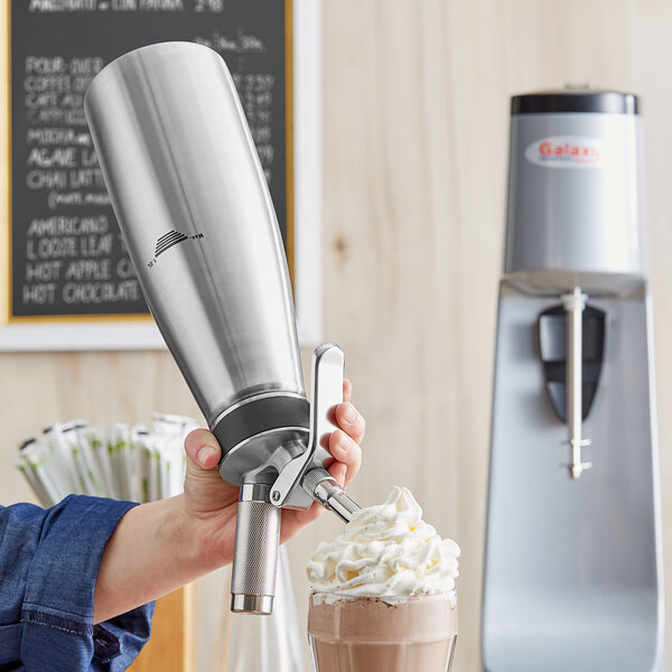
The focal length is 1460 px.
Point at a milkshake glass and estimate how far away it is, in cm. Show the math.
Pixel: (382, 634)
Edge pixels: (308, 633), (456, 634)
Span in pixels = √((456 − 308)² + (634 − 633)²) = 148 px
Actual span ≈ 7.8 cm
Distance from the camera = focal length × actual span ÷ span in pixels = 1460 × 7.8 ÷ 148 = 76.9 cm
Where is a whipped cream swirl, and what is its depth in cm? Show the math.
Pixel: (386, 554)
Edge pixels: (308, 563), (458, 547)
Span in pixels = √((458 − 308)² + (563 − 547)²) = 151 px
Actual span ≈ 8.2 cm
Distance from the camera = focal length × actual span ÷ span in pixels = 1460 × 8.2 ÷ 151 = 79.3 cm
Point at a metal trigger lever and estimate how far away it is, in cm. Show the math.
Pixel: (318, 455)
Edge pixels: (307, 506), (329, 343)
Span in pixels = √((329 − 307)² + (506 − 343)²) = 164 px
Actual span ≈ 8.6 cm
Distance from the camera = focal length × actual span ÷ span in pixels = 1460 × 8.6 ÷ 164 = 76.6 cm
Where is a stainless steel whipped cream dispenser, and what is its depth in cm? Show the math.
Pixel: (220, 285)
Edge pixels: (148, 47), (269, 612)
Span in pixels = √((269 − 148)² + (612 − 47)²) = 578 px
Actual span ≈ 32.1 cm
Distance from the camera = focal length × actual span ÷ span in pixels = 1460 × 32.1 ÷ 578 = 81.1 cm
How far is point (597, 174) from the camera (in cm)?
131.4
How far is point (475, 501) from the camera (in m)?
1.544
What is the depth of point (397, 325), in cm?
156.4
